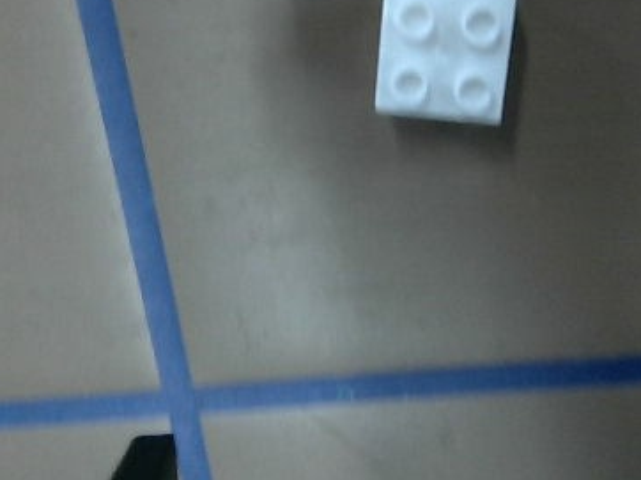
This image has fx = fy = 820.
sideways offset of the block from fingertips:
0.6 cm to the right
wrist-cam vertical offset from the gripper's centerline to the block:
8.3 cm up
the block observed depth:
20.4 cm
